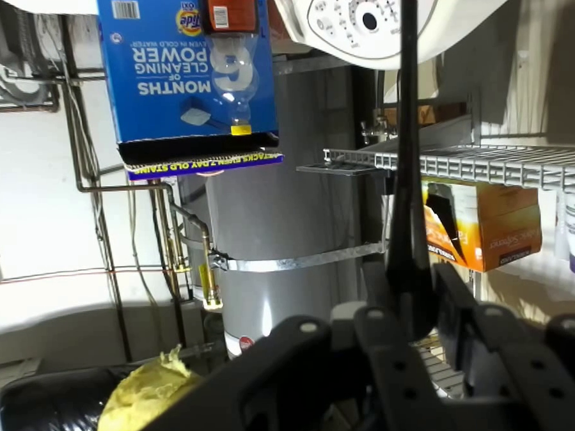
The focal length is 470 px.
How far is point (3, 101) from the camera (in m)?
2.068
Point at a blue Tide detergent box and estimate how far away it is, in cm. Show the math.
Location: (185, 48)
Edge pixels: (108, 90), (271, 74)
Size in the image = √((271 − 108)² + (90 − 74)²) = 164 px
Physical size ≈ 29.1 cm
Distance from the camera = focal length × physical size / size in the image = 470 × 29.1 / 164 = 83.4 cm
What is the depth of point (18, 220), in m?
2.175
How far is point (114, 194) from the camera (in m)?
2.274
